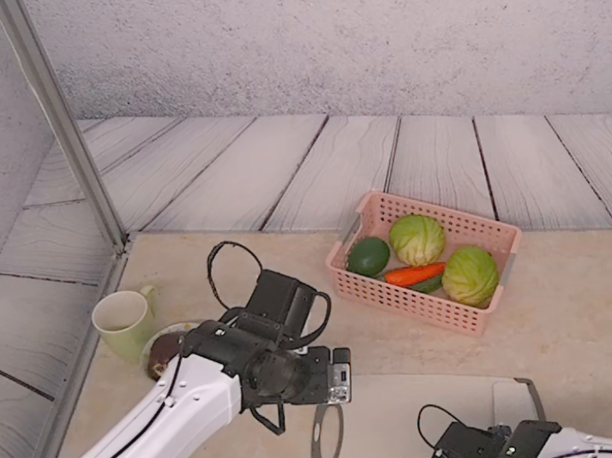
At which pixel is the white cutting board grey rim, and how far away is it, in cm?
(402, 418), 75.0 cm
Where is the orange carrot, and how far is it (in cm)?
(404, 278), 112.9 cm
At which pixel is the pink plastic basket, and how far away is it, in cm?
(378, 212), 122.1 cm
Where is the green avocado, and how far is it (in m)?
(368, 255), 1.144 m
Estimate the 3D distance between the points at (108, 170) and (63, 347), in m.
0.322
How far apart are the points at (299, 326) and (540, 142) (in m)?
0.629
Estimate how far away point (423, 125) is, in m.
1.090
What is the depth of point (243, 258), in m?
0.679
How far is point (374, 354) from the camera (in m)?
1.066
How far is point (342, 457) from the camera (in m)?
0.943
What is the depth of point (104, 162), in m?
1.144
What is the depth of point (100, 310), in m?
0.997
